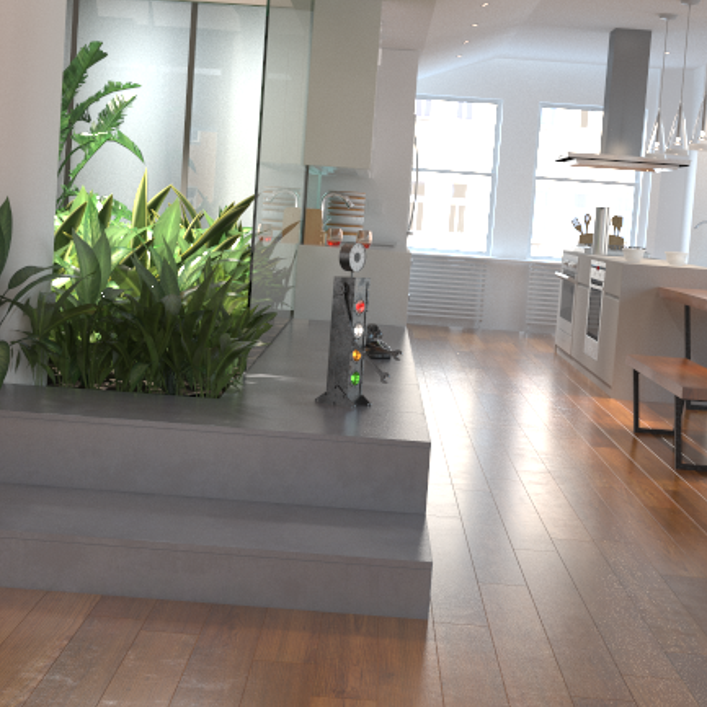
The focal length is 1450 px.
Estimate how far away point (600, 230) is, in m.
10.621
